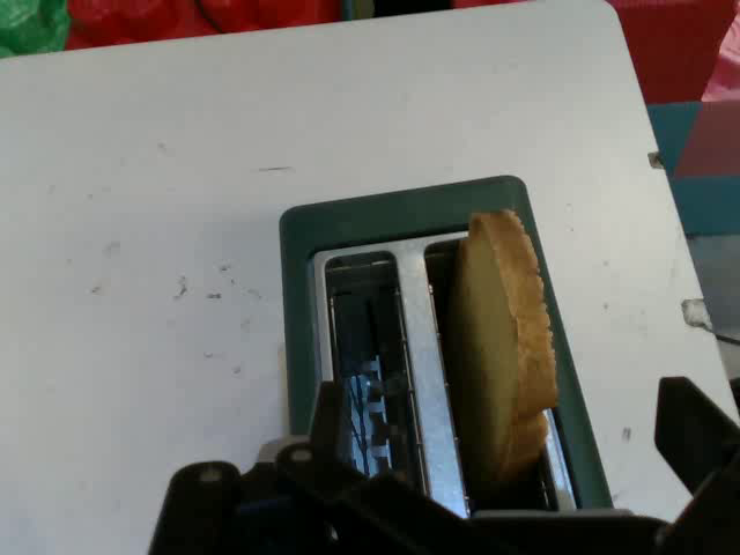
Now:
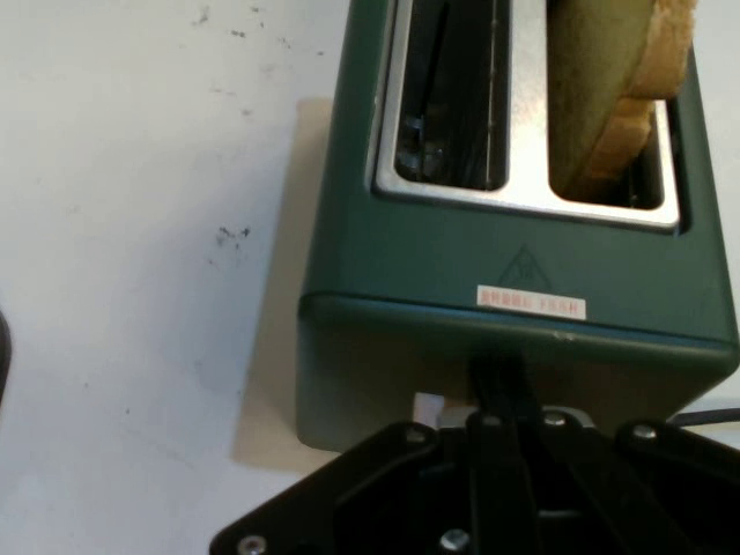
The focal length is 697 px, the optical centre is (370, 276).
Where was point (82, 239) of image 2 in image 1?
[126, 534]
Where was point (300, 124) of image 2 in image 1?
[283, 368]
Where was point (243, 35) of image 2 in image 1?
[218, 296]
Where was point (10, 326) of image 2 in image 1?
out of view
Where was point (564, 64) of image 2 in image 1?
[468, 355]
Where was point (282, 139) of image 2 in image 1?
[271, 387]
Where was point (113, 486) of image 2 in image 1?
out of view
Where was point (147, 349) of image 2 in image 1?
out of view
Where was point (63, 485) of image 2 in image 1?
out of view
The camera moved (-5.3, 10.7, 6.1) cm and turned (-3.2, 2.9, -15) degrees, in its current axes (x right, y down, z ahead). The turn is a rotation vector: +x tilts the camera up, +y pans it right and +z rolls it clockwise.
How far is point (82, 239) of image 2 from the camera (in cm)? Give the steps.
Match in image 1: (126, 534)
Lens distortion: small
Without the rotation = (126, 534) rotated by (3.2, -2.9, 15) degrees = (36, 420)
Shift in y = 420 - 239 = 181 px
Pixels from centre = 420 - 276 = 144 px
Depth = (focal length * move down - pixels from centre * move ahead) / shift = (697 * 10.7 - 144 * 6.1) / 181 = (7457.9 - 878.4) / 181 = 6579.5 / 181 = 36.4 cm
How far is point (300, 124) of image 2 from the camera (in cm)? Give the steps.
Match in image 1: (283, 368)
Lens distortion: small
Without the rotation = (283, 368) rotated by (3.2, -2.9, 15) degrees = (232, 299)
Shift in y = 299 - 124 = 175 px
Pixels from centre = 299 - 276 = 23 px
Depth = (focal length * move down - pixels from centre * move ahead) / shift = (697 * 10.7 - 23 * 6.1) / 175 = (7457.9 - 140.3) / 175 = 7317.6 / 175 = 41.8 cm
